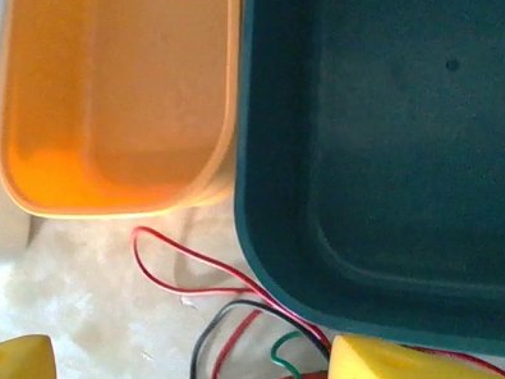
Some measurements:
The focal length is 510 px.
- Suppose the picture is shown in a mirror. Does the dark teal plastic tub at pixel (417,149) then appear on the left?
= yes
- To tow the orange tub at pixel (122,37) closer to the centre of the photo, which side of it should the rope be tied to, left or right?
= right
